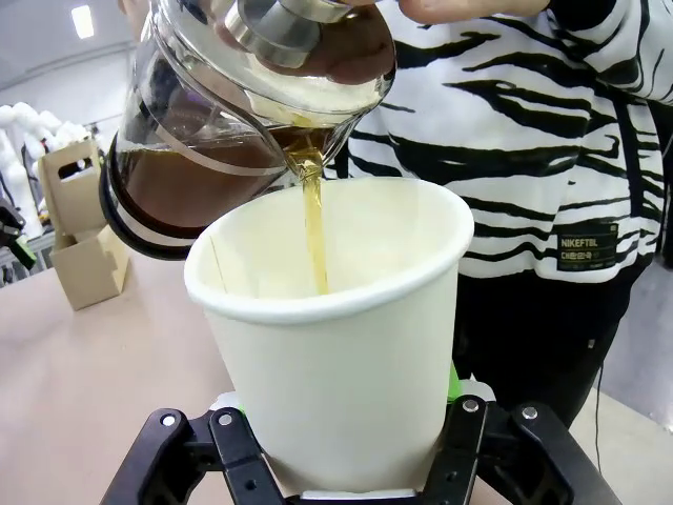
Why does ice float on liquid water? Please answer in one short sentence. Ice floats because it is less dense than liquid water.
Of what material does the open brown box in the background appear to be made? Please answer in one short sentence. The box appears to be made of cardboard.
Let me know the depth of the spot at (31, 224). A rough figure will do. about 155 cm
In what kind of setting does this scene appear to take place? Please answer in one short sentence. The scene appears to take place indoors, in a workshop or laboratory.
hey which is further back, the spot located at (89, 263) or the spot at (56, 443) the spot located at (89, 263)
I'd like to know which is nearer the camera: the spot at (631, 421) or the spot at (177, 305). the spot at (177, 305)
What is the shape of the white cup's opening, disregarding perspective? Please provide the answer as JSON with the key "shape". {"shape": "circular"}
